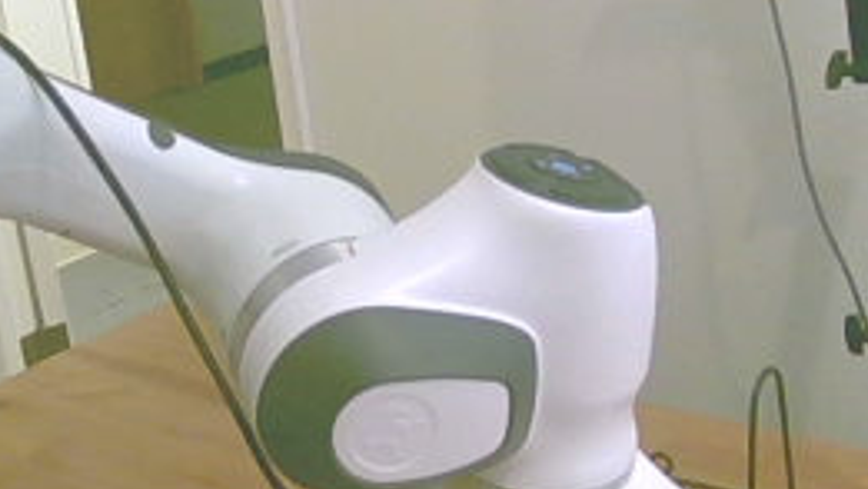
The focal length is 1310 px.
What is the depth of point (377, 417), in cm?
48.3
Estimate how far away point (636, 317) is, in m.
0.520
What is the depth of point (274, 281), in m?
0.515
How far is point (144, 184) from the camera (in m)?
0.553
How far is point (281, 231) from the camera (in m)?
0.543
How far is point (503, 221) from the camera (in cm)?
50.1
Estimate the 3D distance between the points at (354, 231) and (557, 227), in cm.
8.6
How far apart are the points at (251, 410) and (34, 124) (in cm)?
13.8
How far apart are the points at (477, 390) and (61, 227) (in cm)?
18.8
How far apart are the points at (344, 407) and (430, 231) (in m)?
0.076
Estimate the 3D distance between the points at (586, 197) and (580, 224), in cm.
1.1
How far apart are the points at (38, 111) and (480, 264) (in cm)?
18.0
